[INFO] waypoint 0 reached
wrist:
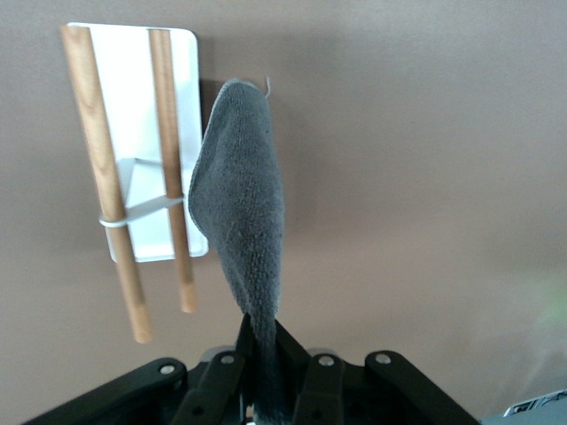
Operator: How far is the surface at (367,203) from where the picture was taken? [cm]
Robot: 44.5 cm
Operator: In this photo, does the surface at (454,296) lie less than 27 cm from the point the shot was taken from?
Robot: no
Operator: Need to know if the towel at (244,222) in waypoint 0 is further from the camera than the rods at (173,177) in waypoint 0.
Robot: no
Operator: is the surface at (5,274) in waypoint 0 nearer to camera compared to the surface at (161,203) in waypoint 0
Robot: no
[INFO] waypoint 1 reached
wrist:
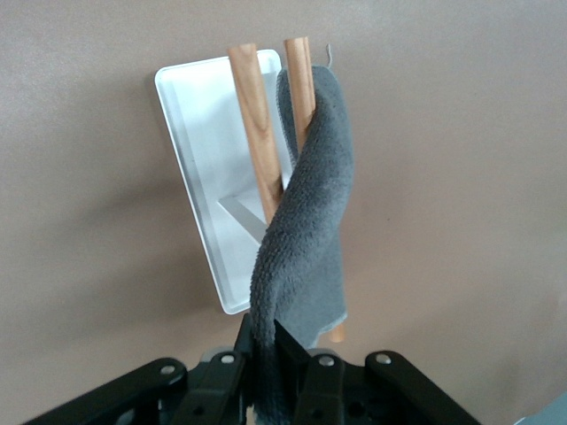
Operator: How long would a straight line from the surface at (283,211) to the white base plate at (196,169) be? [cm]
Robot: 16.4 cm
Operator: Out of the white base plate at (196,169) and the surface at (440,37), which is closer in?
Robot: the white base plate at (196,169)
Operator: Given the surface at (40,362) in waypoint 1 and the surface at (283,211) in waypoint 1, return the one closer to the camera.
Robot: the surface at (283,211) in waypoint 1
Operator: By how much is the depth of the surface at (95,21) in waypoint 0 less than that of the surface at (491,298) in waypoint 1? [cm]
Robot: 27.7 cm
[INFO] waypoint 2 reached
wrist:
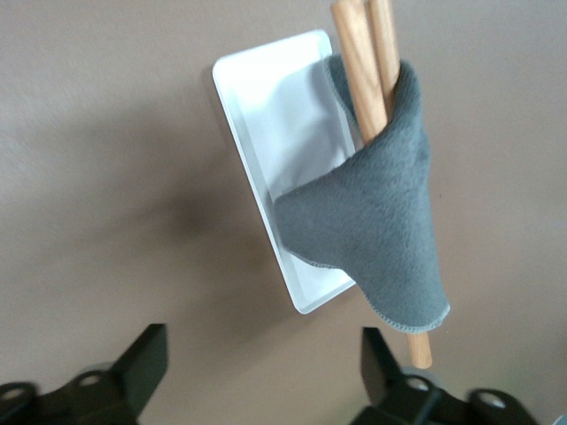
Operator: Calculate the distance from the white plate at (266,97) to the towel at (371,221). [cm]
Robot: 13.8 cm
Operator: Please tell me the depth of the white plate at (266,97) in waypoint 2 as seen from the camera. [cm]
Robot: 27.5 cm
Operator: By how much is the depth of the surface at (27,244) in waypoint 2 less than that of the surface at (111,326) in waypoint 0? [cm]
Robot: 20.3 cm
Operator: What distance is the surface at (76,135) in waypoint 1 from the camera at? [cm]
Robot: 25.6 cm
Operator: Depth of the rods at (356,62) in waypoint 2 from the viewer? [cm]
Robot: 16.8 cm
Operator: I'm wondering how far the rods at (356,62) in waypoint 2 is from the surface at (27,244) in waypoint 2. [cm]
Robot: 23.3 cm
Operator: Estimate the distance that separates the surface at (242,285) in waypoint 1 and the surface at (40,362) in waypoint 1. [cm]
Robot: 18.7 cm
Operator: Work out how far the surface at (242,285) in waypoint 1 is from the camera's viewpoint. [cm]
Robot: 35.3 cm
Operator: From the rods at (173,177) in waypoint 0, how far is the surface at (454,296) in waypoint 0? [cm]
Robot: 52.4 cm
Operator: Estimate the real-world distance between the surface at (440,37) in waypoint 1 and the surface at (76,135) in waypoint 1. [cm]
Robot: 36.1 cm
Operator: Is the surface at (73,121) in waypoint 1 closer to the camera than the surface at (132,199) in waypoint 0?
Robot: yes
